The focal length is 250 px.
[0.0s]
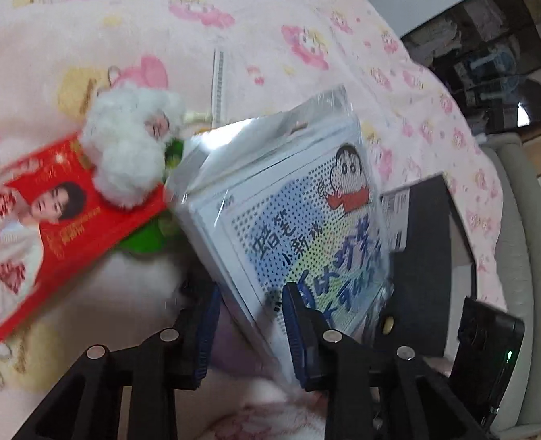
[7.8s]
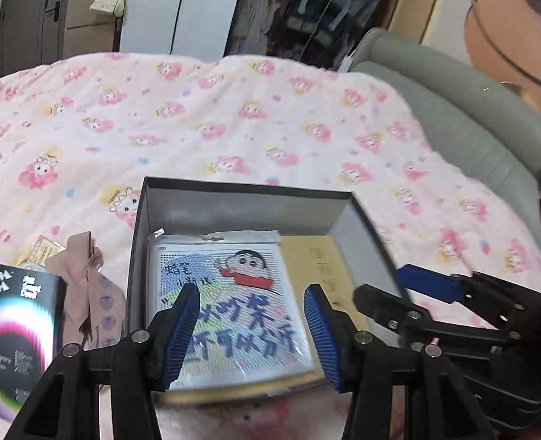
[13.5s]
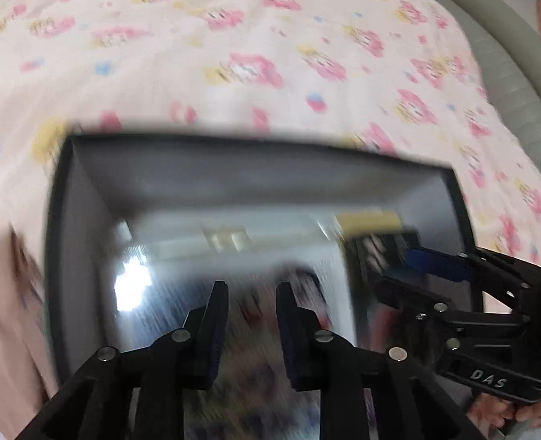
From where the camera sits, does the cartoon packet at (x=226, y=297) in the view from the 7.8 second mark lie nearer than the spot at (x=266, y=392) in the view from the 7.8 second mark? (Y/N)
N
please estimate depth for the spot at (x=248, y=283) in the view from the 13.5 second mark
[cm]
15.4
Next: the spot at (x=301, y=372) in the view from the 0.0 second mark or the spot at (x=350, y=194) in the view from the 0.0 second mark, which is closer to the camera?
spot at (x=301, y=372) in the view from the 0.0 second mark
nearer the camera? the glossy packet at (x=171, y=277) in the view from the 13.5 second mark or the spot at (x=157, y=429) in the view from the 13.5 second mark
spot at (x=157, y=429) in the view from the 13.5 second mark
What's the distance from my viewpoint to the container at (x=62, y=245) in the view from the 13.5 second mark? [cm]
7.9
